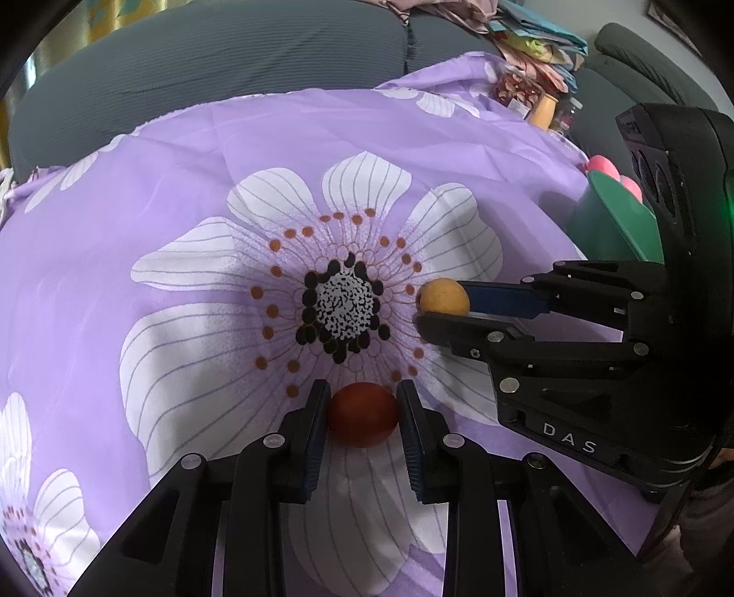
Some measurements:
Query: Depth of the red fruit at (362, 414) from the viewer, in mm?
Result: 101
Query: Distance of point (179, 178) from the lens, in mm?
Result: 160
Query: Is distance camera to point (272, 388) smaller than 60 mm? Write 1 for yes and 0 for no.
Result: 0
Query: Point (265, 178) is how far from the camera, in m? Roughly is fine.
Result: 0.17
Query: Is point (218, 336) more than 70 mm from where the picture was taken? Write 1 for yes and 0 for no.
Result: 1
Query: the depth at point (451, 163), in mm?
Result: 238
